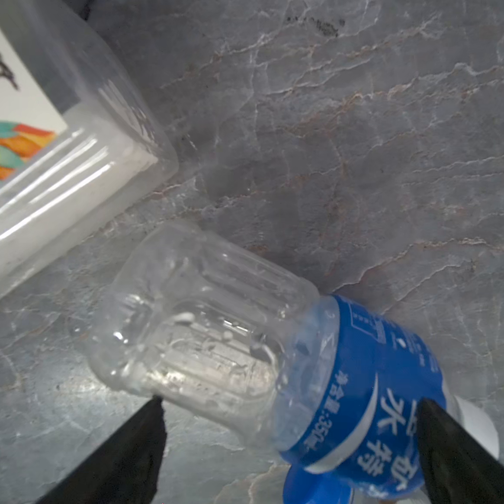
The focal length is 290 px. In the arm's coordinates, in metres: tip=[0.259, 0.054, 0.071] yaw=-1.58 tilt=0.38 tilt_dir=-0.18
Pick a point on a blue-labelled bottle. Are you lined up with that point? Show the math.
Blue-labelled bottle: pixel (354, 396)
Spot straight below the gripper: (286, 413)
Gap right in the image ≈ 0.022 m
Gap up in the image ≈ 0.006 m
Image right, in the arm's axes = (cos(yaw), sin(yaw)) = (cos(-1.58), sin(-1.58)) = (-0.009, -1.000)
Image up, in the arm's axes = (-sin(yaw), cos(yaw)) = (1.000, -0.009)
Move = gap right · image right + gap up · image up = 0.022 · (-0.009, -1.000) + 0.006 · (1.000, -0.009) = (0.006, -0.022) m
Goal = tip + move = (0.259, 0.054) + (0.006, -0.022) = (0.265, 0.032) m
Length of the move = √(0.006² + (-0.022)²) = 0.023 m
Lined up (within 0.02 m)? 0.023 ≥ 0.02, so no
